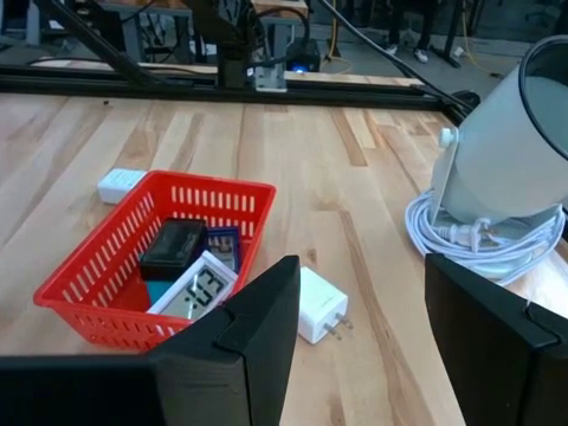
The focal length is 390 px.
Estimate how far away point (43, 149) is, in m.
0.454
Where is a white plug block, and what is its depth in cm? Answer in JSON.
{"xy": [121, 179], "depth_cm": 38.4}
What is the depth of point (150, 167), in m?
0.449
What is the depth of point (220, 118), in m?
0.578
